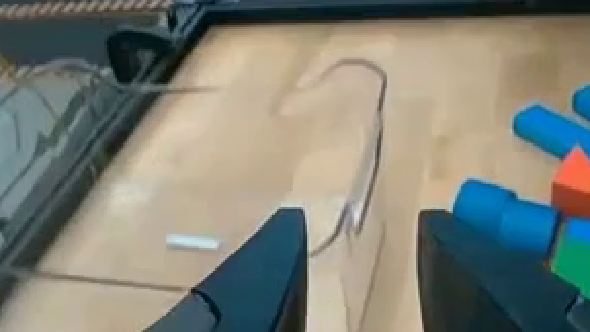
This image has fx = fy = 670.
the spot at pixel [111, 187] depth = 51 cm
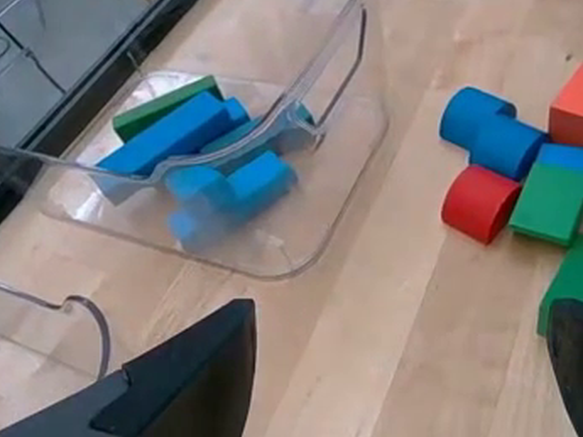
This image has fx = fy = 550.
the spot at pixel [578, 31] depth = 35 cm
